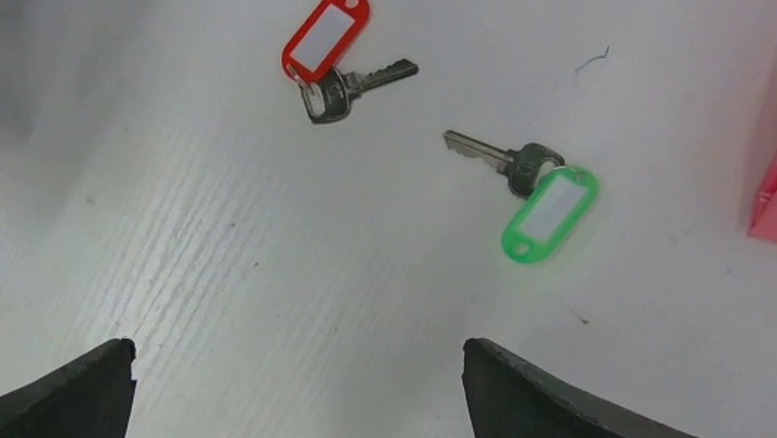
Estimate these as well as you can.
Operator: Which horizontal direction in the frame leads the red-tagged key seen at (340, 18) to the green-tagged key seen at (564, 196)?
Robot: right
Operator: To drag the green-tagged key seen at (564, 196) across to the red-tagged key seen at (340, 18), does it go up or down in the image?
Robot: up
